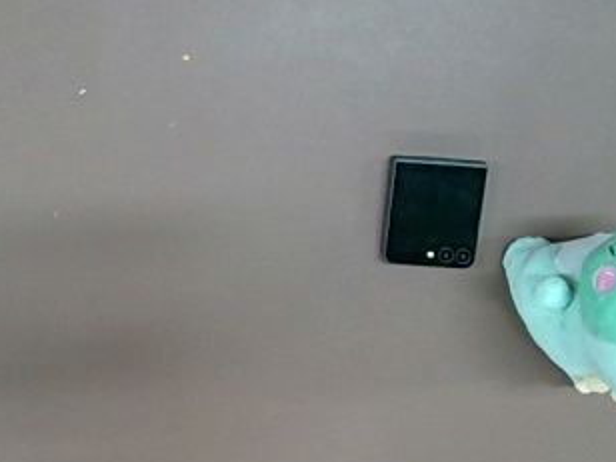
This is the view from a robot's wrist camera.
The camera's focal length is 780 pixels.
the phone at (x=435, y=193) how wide Something like 7cm.
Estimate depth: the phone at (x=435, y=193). The phone at (x=435, y=193) sits about 59cm away.
